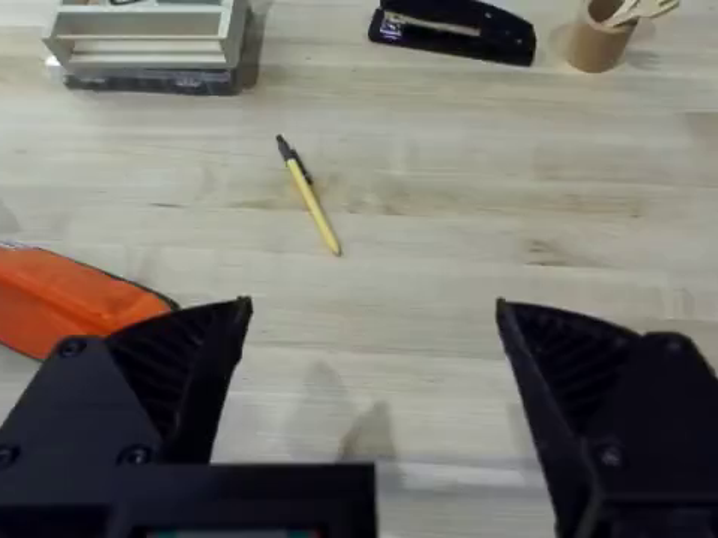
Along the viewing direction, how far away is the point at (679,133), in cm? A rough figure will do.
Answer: 55 cm
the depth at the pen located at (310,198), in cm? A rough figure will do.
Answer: 53 cm
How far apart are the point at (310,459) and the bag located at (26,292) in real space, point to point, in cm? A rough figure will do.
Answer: 26 cm
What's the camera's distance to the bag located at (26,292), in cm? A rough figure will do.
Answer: 44 cm
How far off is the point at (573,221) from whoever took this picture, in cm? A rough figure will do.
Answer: 52 cm
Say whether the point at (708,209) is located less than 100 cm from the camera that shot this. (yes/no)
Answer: yes
